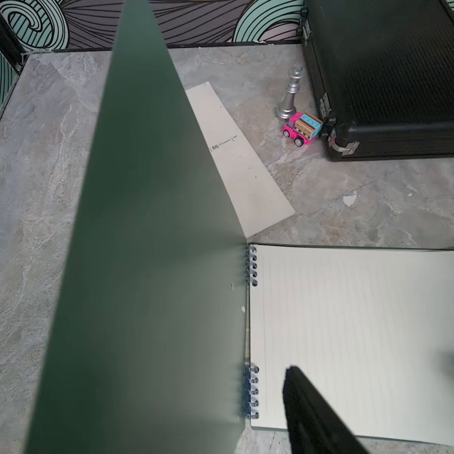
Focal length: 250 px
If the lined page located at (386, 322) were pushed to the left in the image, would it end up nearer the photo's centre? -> Yes.
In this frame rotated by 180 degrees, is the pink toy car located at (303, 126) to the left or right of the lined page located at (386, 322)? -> Right.
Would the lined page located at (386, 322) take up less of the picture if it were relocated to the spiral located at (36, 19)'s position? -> Yes.
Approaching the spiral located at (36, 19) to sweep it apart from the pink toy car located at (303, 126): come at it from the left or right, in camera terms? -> Right.
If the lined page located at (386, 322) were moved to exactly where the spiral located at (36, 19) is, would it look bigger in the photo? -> No.
